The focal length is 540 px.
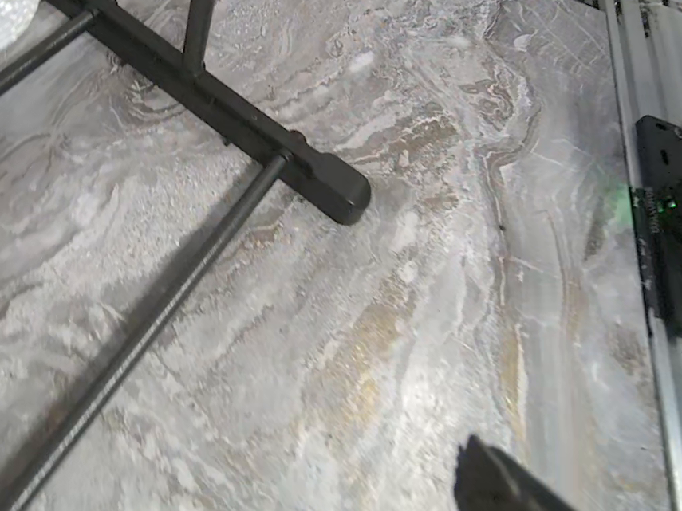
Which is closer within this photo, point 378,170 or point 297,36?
point 378,170

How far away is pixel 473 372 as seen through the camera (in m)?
0.389

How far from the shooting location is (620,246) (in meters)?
0.487

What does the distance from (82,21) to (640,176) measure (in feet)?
1.594

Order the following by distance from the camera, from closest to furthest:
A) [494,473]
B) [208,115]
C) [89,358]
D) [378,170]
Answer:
[494,473] → [89,358] → [208,115] → [378,170]

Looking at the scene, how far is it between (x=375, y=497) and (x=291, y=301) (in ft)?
0.366

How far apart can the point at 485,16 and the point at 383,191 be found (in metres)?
0.252

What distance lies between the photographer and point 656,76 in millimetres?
605

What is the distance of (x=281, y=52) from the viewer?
44.4 cm

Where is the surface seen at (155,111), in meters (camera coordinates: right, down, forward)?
(-0.140, -0.102, 0.374)

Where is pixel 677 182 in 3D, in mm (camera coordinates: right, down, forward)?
(272, -63, 527)

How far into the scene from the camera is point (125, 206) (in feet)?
1.100

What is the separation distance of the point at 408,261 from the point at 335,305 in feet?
0.224

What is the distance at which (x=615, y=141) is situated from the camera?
54.1 cm

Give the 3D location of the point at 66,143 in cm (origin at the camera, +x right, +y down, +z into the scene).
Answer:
(-19.1, -7.3, 33.6)

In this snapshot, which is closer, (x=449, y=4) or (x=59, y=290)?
(x=59, y=290)

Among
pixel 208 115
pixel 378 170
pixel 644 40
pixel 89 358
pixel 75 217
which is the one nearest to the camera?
pixel 89 358

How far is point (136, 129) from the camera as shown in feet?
1.184

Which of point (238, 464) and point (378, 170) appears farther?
point (378, 170)

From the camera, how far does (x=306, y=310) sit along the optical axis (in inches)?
14.14

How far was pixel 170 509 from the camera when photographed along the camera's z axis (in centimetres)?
28.4

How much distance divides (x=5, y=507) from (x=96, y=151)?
206mm

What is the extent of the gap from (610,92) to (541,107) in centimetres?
8.9
